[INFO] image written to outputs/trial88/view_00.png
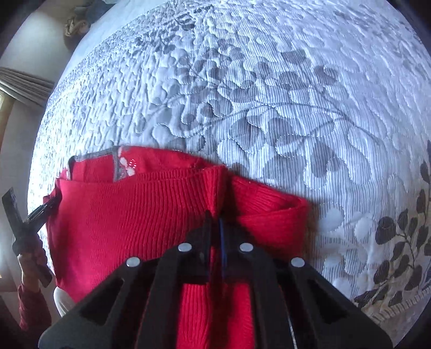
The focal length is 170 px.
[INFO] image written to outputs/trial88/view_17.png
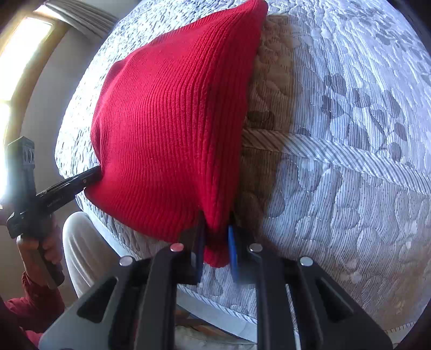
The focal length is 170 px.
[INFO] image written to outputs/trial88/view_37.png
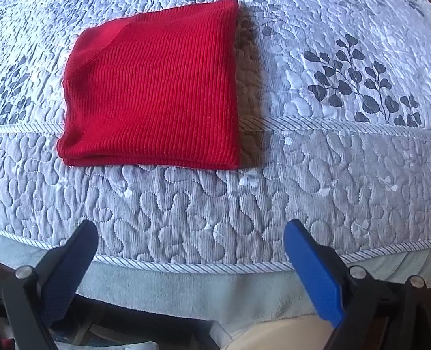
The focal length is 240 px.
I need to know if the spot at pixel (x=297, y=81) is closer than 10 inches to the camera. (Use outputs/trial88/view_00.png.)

yes

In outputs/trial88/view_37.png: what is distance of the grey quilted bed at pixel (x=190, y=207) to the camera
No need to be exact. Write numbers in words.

ten inches

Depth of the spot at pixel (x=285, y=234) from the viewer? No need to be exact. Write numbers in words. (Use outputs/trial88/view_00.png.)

three inches

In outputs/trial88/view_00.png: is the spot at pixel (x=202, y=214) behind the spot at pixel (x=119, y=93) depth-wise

no

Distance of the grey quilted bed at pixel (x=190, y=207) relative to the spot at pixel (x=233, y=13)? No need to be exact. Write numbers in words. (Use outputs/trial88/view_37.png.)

eleven inches

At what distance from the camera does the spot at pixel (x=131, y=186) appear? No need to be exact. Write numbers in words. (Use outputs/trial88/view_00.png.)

six inches

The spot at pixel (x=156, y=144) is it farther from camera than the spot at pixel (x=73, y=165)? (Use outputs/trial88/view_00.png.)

no

